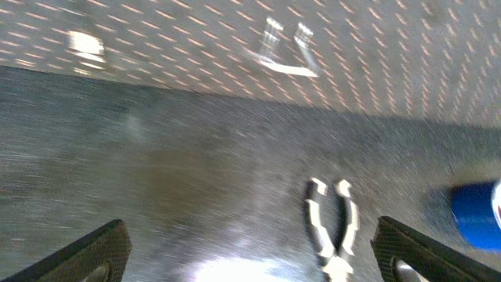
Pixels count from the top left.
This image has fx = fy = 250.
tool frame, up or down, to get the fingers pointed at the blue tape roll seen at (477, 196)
Down.
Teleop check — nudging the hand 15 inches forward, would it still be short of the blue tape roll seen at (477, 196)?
Nope.
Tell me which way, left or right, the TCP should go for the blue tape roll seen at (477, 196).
right
